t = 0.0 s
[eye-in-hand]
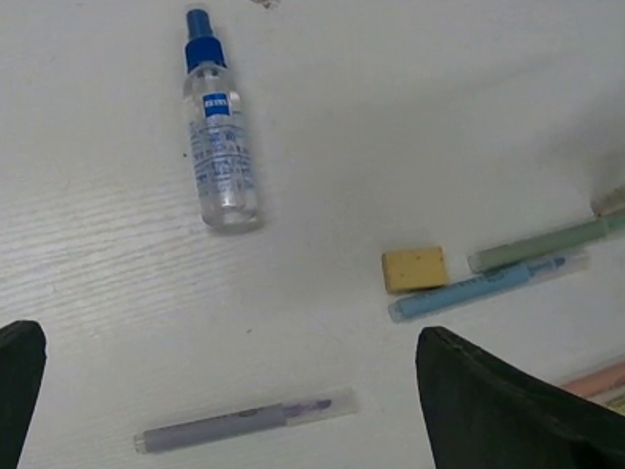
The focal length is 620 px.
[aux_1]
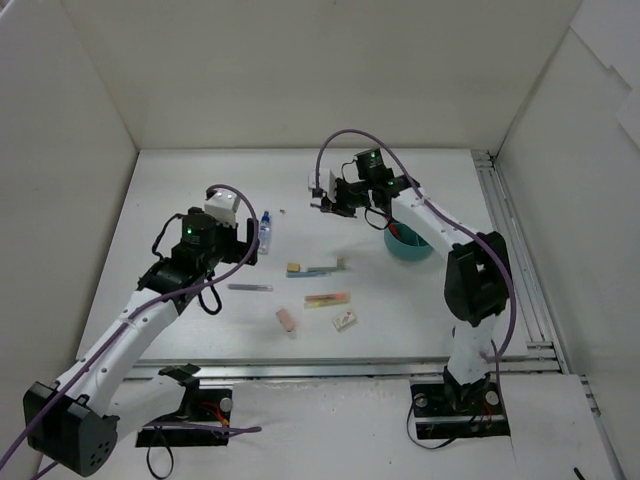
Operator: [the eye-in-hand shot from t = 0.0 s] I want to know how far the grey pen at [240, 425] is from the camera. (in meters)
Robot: around 0.330 m
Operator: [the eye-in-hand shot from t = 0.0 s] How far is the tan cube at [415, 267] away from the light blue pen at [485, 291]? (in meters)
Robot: around 0.042 m
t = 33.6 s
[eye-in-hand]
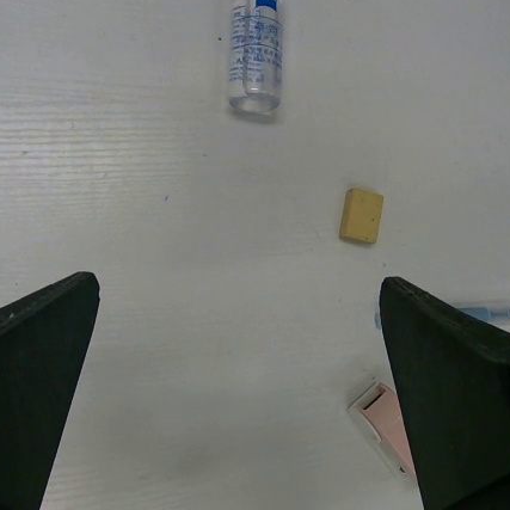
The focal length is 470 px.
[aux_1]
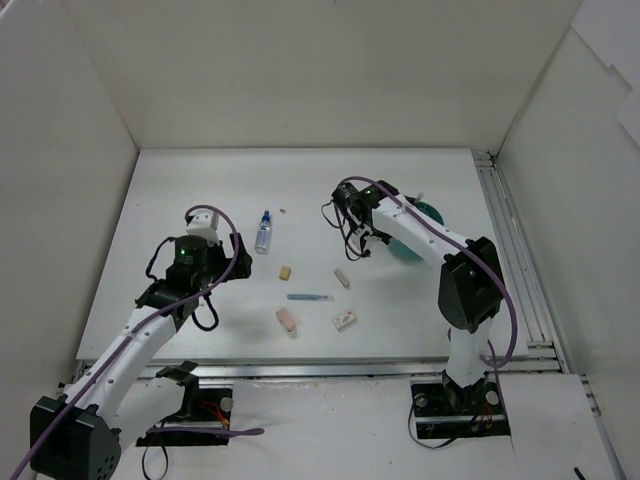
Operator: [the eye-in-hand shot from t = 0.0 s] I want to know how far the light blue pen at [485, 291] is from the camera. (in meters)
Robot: around 0.345 m
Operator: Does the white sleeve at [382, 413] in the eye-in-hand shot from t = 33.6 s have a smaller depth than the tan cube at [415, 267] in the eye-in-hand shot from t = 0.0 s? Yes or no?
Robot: yes
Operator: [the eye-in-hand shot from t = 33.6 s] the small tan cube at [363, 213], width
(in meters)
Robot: around 0.025 m
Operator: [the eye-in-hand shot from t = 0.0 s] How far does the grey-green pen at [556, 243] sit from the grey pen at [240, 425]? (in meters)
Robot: around 0.206 m
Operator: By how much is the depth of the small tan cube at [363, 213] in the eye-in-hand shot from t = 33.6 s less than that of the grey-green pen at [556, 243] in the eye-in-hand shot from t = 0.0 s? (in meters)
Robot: 0.052 m
